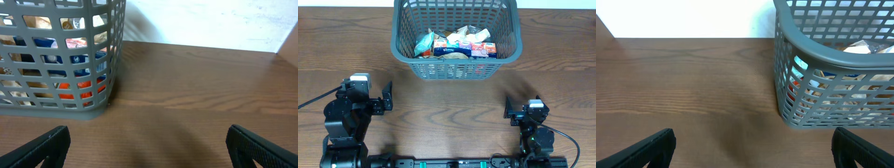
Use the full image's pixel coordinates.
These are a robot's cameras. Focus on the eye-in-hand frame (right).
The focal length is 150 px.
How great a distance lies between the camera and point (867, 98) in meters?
0.234

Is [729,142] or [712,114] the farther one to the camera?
[712,114]

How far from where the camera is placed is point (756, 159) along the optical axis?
344mm

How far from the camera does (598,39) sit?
572mm

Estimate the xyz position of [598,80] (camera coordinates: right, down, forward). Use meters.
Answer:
(-0.483, -0.015, 0.490)

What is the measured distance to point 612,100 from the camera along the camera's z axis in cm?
44.1

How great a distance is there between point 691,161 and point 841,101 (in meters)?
0.330

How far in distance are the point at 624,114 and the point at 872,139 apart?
2.139 ft

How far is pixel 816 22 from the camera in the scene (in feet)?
1.329

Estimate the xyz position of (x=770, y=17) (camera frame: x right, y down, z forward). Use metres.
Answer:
(0.093, -0.249, 0.561)

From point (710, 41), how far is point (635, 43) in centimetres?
31.0

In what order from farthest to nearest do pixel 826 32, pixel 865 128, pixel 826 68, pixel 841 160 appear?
pixel 826 32 > pixel 865 128 > pixel 826 68 > pixel 841 160

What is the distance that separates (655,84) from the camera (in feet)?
1.570

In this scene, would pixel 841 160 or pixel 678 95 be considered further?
pixel 678 95

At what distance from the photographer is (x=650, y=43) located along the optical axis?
2.008 ft

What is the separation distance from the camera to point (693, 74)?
19.85 inches

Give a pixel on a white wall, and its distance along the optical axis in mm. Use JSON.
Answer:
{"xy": [689, 18], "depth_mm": 571}

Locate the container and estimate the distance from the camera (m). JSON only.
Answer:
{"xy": [828, 53], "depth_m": 0.148}

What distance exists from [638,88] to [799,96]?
478 mm
